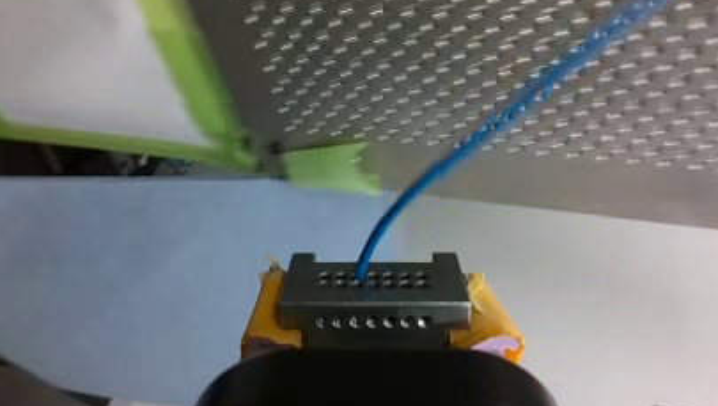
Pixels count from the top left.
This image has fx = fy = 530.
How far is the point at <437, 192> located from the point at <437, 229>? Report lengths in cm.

around 9.9 cm

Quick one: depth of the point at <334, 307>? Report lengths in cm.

around 11.3 cm

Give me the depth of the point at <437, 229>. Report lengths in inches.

around 21.7 in

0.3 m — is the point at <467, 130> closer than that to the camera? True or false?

false

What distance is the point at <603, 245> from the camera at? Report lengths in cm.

around 55.2 cm

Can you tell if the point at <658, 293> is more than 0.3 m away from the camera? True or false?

true

